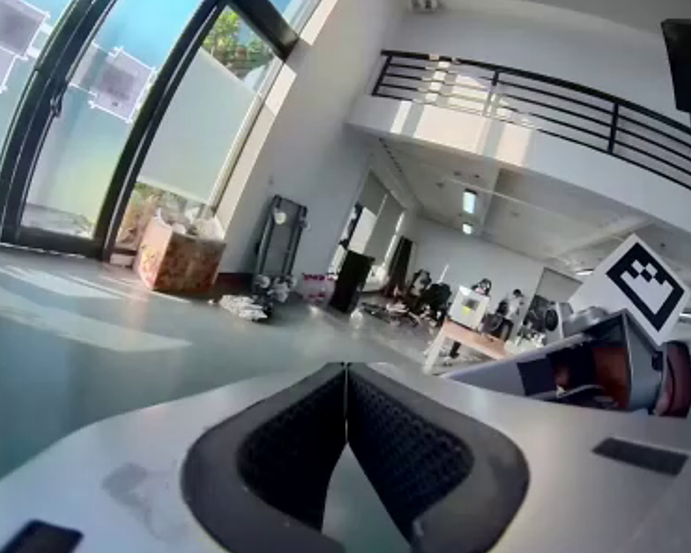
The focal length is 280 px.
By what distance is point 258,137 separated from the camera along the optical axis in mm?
2498

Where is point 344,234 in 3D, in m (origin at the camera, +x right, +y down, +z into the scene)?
(-0.015, -0.797, 5.344)

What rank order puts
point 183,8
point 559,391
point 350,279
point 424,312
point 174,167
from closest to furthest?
point 559,391, point 183,8, point 174,167, point 350,279, point 424,312

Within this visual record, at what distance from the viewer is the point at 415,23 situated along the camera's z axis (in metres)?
3.195

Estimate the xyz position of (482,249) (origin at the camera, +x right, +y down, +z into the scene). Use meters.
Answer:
(3.024, -0.532, 5.874)

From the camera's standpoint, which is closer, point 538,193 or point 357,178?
point 538,193

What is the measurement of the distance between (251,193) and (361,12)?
8.844ft

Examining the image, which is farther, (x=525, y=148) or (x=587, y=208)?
(x=587, y=208)

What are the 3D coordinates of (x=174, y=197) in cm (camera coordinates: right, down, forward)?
(-157.8, -68.6, 229.3)

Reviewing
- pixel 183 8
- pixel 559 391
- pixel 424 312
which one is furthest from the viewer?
pixel 424 312

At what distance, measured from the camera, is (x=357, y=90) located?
328.5 centimetres

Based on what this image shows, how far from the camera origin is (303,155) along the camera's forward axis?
119.46 inches

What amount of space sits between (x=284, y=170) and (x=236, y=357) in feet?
6.671

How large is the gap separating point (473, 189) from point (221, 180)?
135.48 inches

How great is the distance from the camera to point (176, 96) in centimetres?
180.7

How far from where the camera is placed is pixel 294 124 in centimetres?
267.8

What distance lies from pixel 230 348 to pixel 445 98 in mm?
3634

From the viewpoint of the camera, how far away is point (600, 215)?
121.81 inches

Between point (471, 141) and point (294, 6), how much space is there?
251.9cm

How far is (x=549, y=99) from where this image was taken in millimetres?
2490

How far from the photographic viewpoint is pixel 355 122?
3343 millimetres

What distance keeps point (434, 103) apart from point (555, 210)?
2449 millimetres

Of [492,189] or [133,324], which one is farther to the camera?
[492,189]
